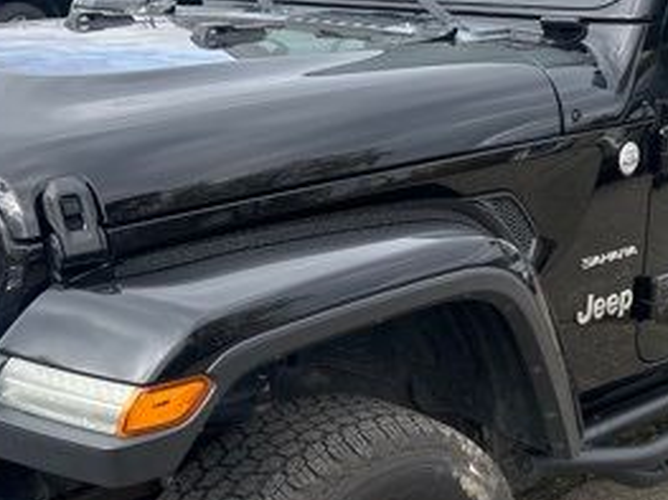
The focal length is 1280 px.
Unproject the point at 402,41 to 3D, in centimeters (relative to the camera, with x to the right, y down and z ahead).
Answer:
(15, -46, 287)

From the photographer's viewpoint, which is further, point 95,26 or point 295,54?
point 95,26

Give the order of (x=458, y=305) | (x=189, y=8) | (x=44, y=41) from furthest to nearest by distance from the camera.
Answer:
(x=189, y=8) → (x=44, y=41) → (x=458, y=305)

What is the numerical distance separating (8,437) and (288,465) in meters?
0.44

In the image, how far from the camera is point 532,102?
2.61 metres

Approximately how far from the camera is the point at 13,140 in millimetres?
2041

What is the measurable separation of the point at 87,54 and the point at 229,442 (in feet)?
3.16

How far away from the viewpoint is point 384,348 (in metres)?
2.53

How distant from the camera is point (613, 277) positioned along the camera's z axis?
2.87 m

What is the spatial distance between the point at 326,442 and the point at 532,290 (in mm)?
547

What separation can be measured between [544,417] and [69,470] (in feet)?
3.49

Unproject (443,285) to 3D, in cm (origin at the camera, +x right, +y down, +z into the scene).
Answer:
(19, 6, 216)

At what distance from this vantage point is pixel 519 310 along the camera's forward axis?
2.34 meters

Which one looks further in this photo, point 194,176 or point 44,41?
point 44,41

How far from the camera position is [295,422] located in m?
2.12

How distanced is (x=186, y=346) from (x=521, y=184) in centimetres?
100

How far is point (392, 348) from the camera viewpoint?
2.55 metres

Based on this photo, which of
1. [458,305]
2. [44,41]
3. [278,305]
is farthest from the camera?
[44,41]

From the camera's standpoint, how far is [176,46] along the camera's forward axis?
2.79 m

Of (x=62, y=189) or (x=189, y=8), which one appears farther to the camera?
(x=189, y=8)

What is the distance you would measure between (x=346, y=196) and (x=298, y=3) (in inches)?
47.1

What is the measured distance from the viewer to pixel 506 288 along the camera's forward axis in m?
2.30

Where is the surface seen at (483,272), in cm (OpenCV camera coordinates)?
(26, 4, 225)
